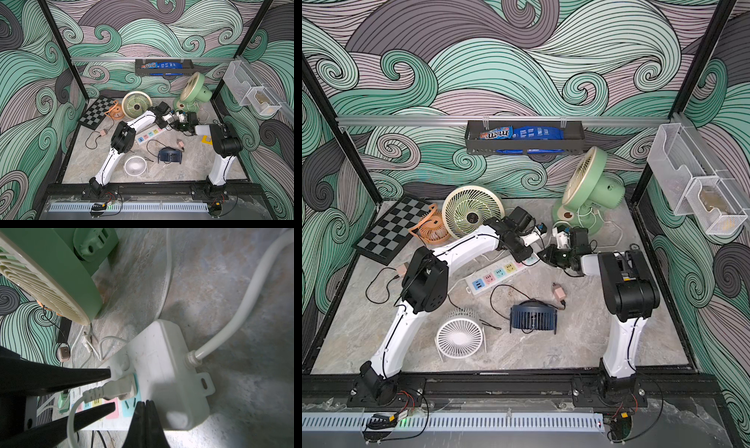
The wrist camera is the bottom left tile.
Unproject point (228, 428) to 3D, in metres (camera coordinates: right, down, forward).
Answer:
(0.058, 0.060, 0.091)

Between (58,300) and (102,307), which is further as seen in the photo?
(102,307)

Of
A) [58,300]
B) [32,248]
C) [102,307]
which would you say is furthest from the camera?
[102,307]

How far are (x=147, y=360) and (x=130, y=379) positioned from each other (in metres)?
0.027

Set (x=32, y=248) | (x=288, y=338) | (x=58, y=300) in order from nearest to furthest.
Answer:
(x=288, y=338) → (x=32, y=248) → (x=58, y=300)

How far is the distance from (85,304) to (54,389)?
13.5 cm

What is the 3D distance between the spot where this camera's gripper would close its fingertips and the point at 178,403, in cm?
2.8

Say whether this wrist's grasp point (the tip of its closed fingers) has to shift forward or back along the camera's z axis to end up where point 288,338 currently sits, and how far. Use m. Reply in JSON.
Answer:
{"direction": "back", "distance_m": 0.022}

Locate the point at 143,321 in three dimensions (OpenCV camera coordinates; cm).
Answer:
(-0.4, -2.1, 16.6)

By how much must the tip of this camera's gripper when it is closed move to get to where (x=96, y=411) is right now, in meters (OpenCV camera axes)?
(-0.046, 0.017, 0.023)

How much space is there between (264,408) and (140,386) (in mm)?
85

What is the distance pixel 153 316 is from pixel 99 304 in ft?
0.464

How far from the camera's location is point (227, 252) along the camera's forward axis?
101mm

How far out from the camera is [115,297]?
0.232 m

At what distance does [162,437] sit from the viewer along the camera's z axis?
0.206 feet

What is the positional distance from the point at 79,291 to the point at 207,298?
0.169 metres

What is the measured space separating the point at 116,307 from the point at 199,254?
0.152 meters

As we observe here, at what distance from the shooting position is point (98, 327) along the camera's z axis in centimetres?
27.6

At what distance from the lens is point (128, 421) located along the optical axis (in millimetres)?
122

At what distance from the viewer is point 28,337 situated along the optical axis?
57.4 cm

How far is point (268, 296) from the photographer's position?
0.266 ft

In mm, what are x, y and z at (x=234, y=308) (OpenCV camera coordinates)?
(64, -20, 93)

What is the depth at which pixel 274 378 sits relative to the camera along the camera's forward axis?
0.251 ft

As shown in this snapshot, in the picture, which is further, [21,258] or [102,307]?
[102,307]

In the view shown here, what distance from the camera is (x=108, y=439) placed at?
201mm

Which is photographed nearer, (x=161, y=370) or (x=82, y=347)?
(x=161, y=370)

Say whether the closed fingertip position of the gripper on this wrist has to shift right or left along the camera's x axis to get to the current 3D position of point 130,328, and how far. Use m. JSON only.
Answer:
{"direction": "left", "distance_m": 0.022}
